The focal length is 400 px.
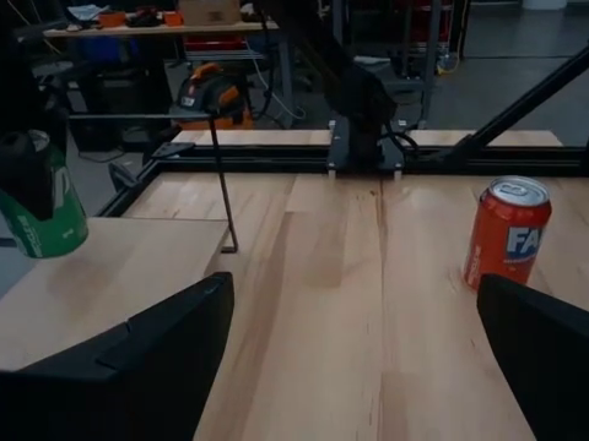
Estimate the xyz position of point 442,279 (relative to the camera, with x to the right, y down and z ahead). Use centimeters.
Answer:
(17.0, 6.9, 44.5)

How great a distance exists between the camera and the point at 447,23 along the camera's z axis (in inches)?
139.10

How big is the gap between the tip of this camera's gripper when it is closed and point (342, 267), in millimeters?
374

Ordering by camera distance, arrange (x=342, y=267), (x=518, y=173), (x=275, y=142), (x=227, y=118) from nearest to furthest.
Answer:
(x=342, y=267)
(x=518, y=173)
(x=275, y=142)
(x=227, y=118)

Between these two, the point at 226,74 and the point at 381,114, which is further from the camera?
the point at 226,74

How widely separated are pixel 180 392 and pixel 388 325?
0.352 meters

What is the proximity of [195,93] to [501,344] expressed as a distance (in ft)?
7.369

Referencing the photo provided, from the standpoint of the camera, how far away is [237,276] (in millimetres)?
482

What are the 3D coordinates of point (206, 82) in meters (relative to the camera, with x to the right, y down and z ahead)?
(-0.464, -0.736, 2.161)

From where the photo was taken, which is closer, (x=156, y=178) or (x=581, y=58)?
(x=581, y=58)

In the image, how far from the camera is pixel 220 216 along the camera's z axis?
1.944 ft

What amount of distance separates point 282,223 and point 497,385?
33.3 cm

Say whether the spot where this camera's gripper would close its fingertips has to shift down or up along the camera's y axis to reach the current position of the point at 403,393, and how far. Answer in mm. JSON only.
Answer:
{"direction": "down", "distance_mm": 132}

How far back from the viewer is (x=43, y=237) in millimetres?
397

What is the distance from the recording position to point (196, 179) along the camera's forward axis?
694 millimetres

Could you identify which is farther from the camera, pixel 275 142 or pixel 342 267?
pixel 275 142

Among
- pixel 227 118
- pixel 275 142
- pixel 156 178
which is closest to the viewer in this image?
pixel 156 178

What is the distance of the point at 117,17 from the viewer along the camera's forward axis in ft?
8.722

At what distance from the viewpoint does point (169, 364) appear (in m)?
0.073

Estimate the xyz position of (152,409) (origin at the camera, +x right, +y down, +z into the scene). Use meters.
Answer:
(-0.024, 0.032, 0.068)

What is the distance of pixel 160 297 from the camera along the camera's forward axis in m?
0.399

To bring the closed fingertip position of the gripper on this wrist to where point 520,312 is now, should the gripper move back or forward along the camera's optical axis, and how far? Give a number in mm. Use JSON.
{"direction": "back", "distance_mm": 25}

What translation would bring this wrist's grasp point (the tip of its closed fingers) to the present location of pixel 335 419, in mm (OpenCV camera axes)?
(16, 146, 218)

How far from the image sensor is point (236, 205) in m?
0.616

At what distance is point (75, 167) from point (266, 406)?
9.284 ft

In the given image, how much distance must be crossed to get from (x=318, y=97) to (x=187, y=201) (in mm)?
2966

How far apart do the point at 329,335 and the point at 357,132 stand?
35.7cm
